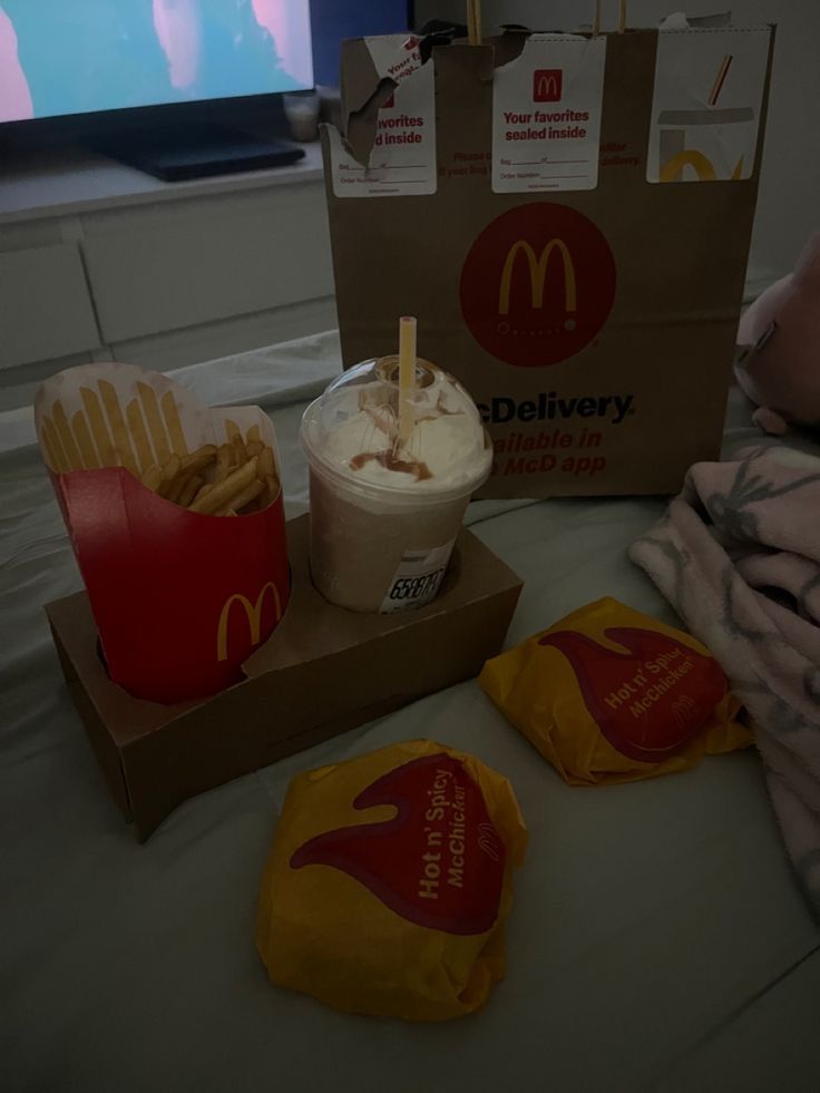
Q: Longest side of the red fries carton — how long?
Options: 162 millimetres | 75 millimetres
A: 162 millimetres
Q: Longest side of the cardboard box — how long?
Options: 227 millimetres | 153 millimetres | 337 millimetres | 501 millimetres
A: 227 millimetres
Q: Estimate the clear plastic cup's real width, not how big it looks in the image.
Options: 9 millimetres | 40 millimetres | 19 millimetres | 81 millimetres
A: 81 millimetres
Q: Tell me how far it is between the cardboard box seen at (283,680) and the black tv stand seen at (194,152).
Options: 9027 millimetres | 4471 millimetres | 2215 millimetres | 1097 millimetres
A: 1097 millimetres
